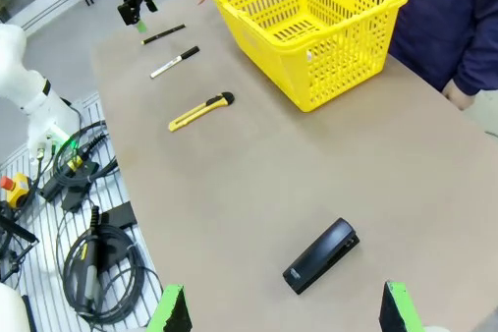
Question: The stapler near (321,254) — real length (centimetres)?
Answer: End to end, the stapler near (321,254) spans about 11.3 cm.

